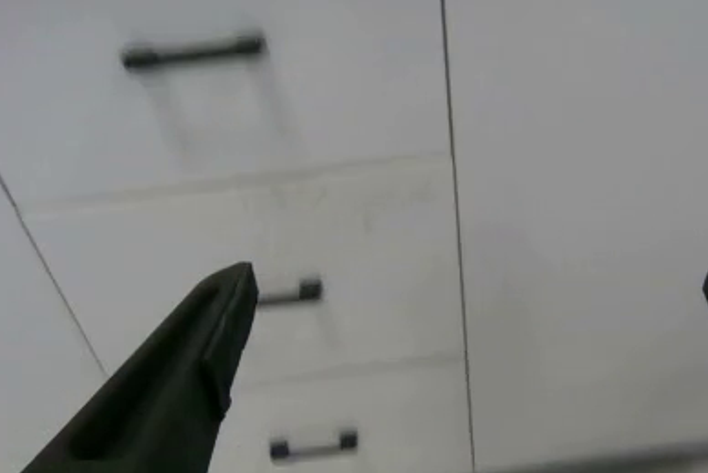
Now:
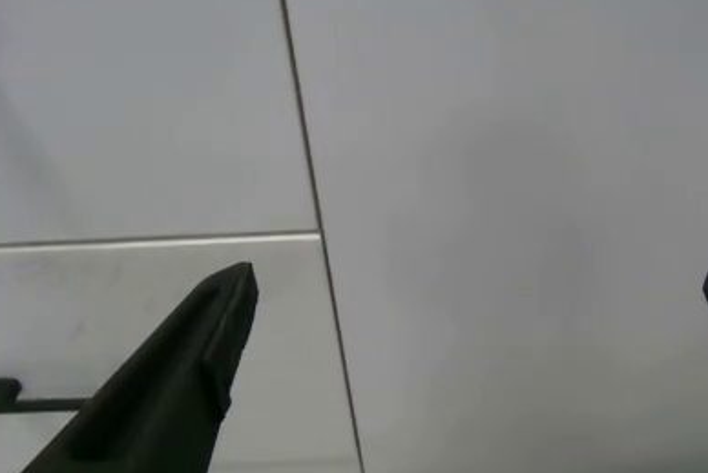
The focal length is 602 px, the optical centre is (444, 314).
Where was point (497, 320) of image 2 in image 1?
[566, 219]
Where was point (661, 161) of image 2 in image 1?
[665, 90]
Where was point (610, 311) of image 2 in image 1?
[642, 207]
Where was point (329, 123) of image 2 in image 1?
[465, 78]
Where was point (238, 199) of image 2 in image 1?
[405, 135]
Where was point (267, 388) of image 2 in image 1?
[406, 288]
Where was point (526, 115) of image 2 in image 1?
[582, 65]
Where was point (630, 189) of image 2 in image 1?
[648, 111]
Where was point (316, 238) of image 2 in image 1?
[449, 161]
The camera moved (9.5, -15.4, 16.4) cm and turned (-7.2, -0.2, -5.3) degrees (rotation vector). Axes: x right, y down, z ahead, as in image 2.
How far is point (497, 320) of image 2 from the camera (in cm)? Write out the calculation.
Same point in image 1: (566, 219)
Lens distortion: small
Corrected for the turn = (566, 219) rotated by (7.2, 0.2, 5.3) degrees = (584, 152)
Disparity in y = 152 - 320 = -168 px
Pixels from centre = 152 - 314 = -162 px
Depth = (focal length * move down - pixels from centre * move ahead) / disparity = (602 * (-15.4) - (-162) * 16.4) / (-168) = (-9270.8 - (-2656.8)) / (-168) = -6614 / (-168) = 39.4 cm
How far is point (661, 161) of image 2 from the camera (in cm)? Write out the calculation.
Same point in image 1: (665, 90)
Lens distortion: small
Corrected for the turn = (665, 90) rotated by (7.2, 0.2, 5.3) degrees = (704, 22)
Disparity in y = 22 - 161 = -139 px
Pixels from centre = 22 - 314 = -292 px
Depth = (focal length * move down - pixels from centre * move ahead) / disparity = (602 * (-15.4) - (-292) * 16.4) / (-139) = (-9270.8 - (-4788.8)) / (-139) = -4482 / (-139) = 32.2 cm
